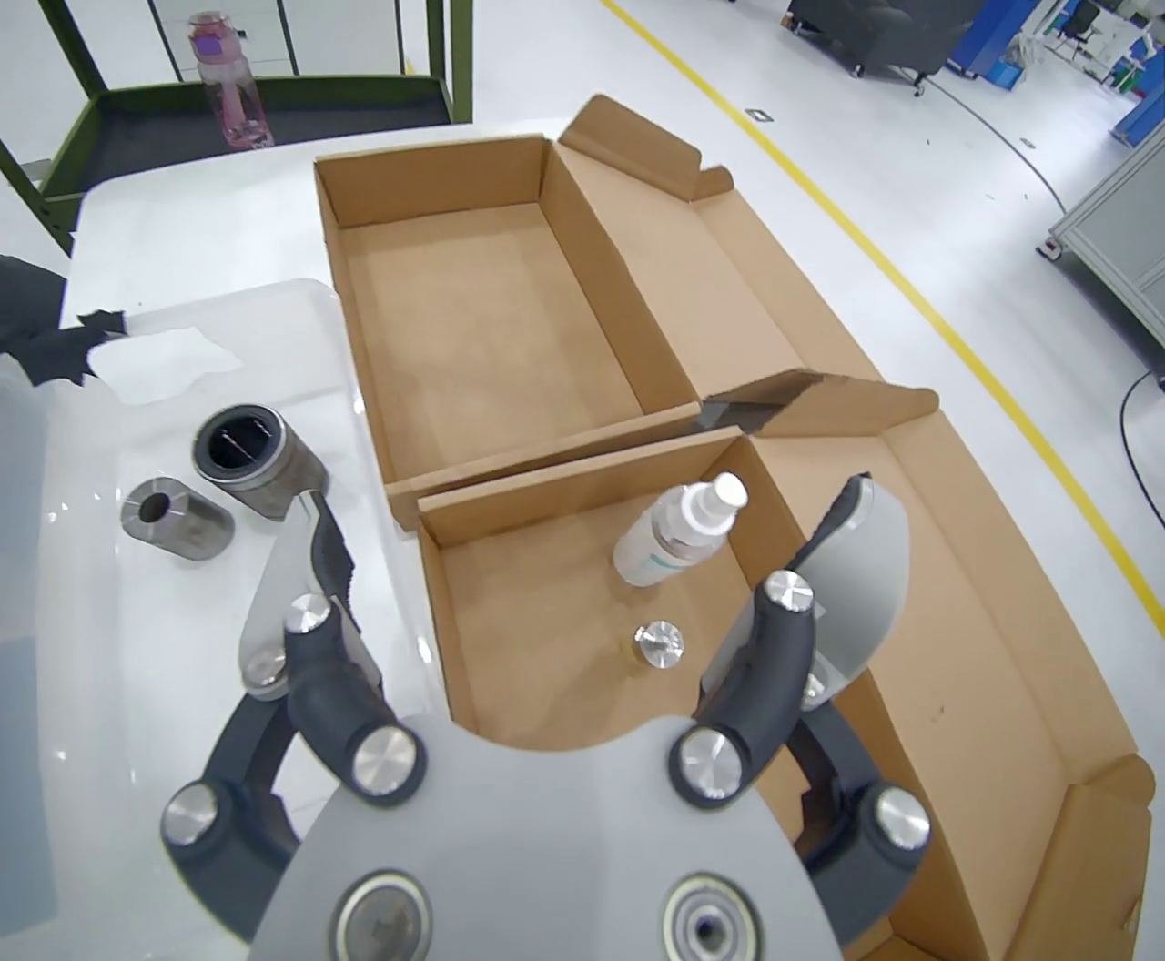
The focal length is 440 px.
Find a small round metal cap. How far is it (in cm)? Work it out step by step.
Position in the image: (659, 639)
Endpoints: (632, 645), (684, 645)
Span in pixels = 684 - 632 = 52 px
Actual span ≈ 3.1 cm
Distance = focal length * actual span / span in pixels = 440 * 3.1 / 52 = 26.2 cm
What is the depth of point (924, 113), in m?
2.501
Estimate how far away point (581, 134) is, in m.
0.415
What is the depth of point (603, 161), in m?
0.440
